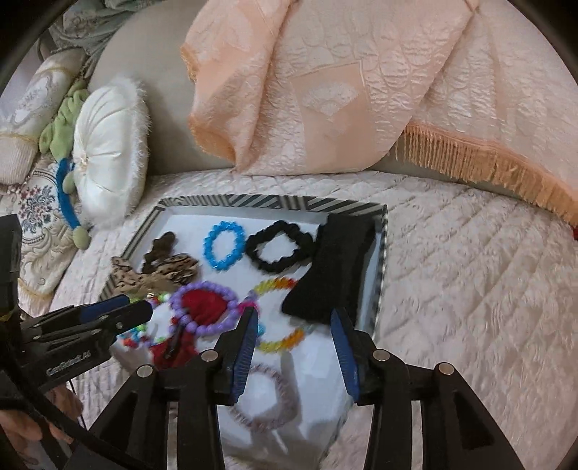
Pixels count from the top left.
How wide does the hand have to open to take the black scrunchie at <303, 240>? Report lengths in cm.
I'd put it at 6.0 cm.
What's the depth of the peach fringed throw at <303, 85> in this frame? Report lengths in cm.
I'd estimate 21.1 cm.
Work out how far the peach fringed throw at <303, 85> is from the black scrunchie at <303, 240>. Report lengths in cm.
Straight line: 19.1 cm.
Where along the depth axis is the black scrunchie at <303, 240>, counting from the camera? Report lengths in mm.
Depth: 213 mm.
